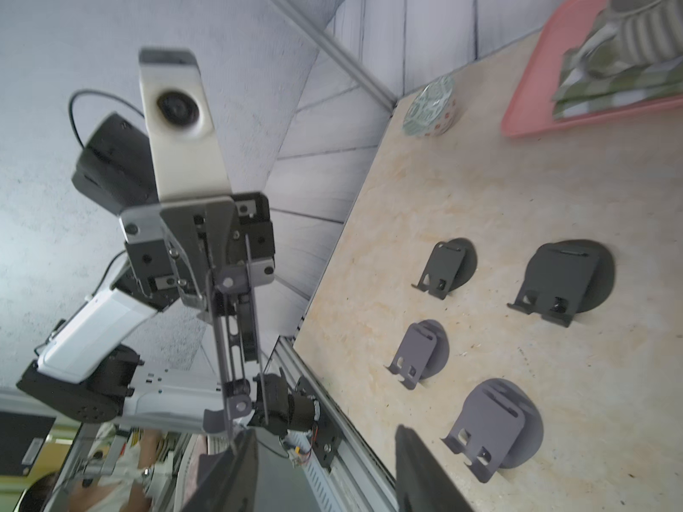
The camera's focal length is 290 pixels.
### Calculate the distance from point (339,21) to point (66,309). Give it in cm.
85.5

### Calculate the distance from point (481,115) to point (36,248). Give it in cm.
88.4

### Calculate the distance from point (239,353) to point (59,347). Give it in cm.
34.9

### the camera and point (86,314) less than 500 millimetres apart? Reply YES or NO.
YES

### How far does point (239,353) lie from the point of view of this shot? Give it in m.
0.141

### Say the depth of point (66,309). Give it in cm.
57.8

